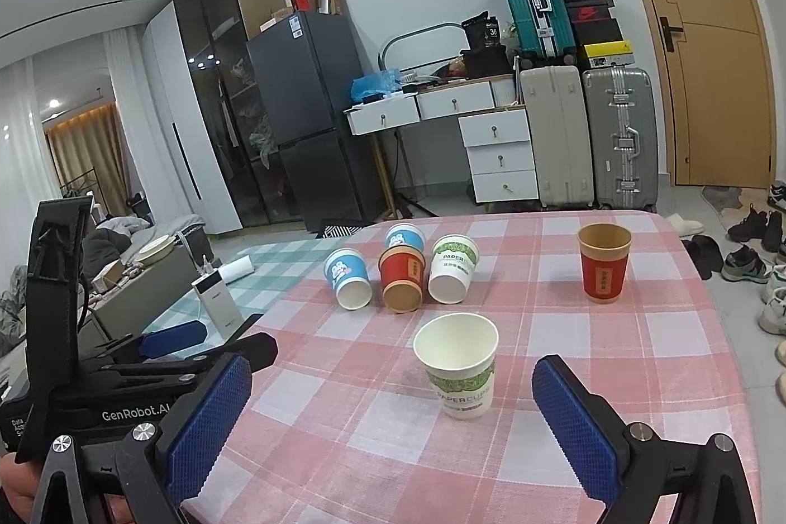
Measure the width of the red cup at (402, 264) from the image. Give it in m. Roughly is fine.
Side to side, the width of the red cup at (402, 264) is about 0.06 metres.
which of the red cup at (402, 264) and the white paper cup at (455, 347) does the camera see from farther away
Ranking the red cup at (402, 264) and the white paper cup at (455, 347) by depth, the farther comes out as the red cup.
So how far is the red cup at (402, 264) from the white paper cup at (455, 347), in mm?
The distance of the red cup at (402, 264) from the white paper cup at (455, 347) is about 214 millimetres.
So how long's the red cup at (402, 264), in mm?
The longest measurement of the red cup at (402, 264) is around 107 millimetres.
